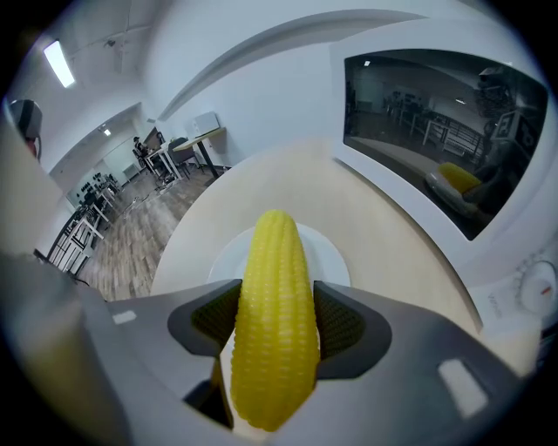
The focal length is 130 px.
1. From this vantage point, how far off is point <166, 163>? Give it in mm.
about 2539 mm
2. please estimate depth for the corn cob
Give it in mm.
about 92 mm
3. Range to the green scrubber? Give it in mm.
no green scrubber in view
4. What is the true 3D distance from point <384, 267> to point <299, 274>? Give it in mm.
about 114 mm
